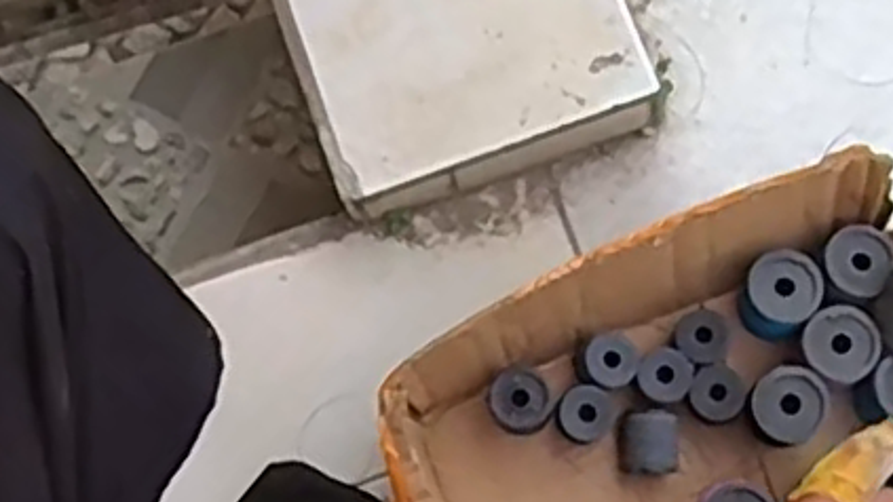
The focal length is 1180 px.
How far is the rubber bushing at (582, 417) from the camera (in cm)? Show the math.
Edges: (556, 412), (616, 412)
Real span ≈ 3.6 cm
Span in pixels = 616 - 556 = 60 px
Depth = focal length · real span / span in pixels = 1180 · 3.6 / 60 = 70.8 cm
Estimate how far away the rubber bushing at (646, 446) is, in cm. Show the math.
Edges: (650, 409), (650, 475)
Real span ≈ 4.0 cm
Span in pixels = 475 - 409 = 66 px
Depth = focal length · real span / span in pixels = 1180 · 4.0 / 66 = 71.5 cm
